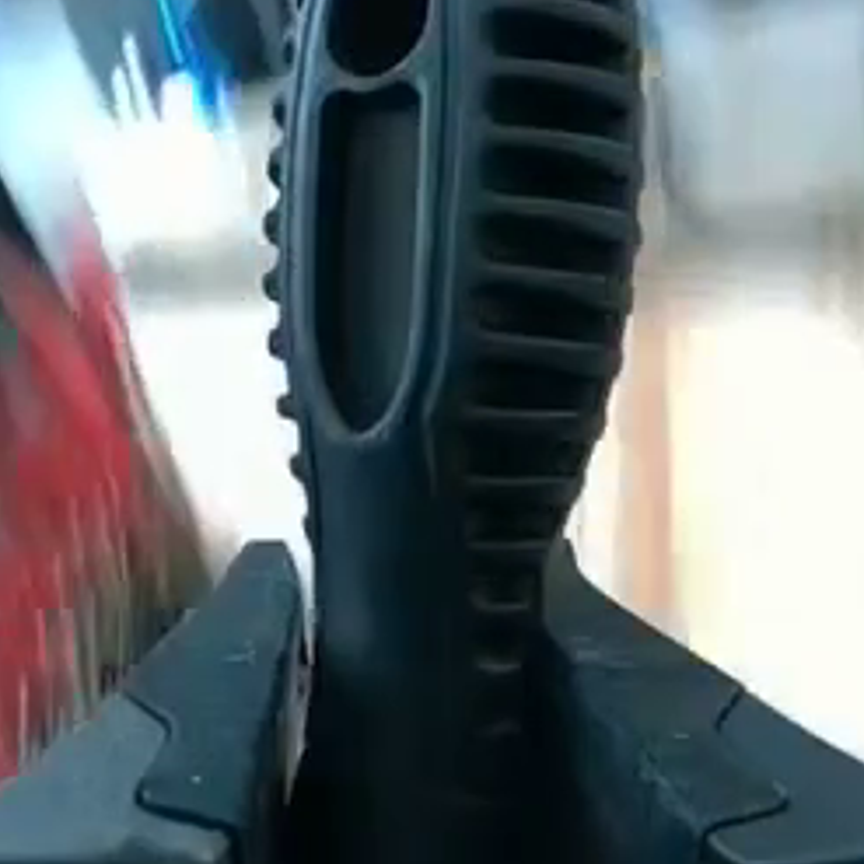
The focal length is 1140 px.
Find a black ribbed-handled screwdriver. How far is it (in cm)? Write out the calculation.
Pixel: (442, 295)
Edge pixels: (287, 396), (605, 403)
Size in the image = sqrt((605 - 287)^2 + (403 - 396)^2) = 318 px
True size: about 2.3 cm
Depth = focal length * true size / size in the image = 1140 * 2.3 / 318 = 8.2 cm
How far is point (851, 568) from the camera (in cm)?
48.0
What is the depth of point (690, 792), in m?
0.063
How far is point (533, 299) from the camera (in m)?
0.079
